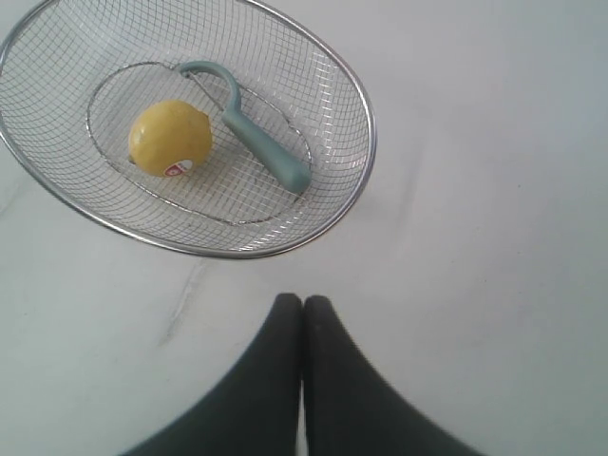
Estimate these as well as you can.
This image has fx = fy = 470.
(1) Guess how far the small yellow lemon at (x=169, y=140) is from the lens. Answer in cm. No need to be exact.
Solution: 36
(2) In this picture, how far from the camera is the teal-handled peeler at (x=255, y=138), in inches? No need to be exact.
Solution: 16
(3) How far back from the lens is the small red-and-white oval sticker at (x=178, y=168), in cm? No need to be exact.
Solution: 37
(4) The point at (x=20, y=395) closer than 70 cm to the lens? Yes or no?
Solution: Yes.
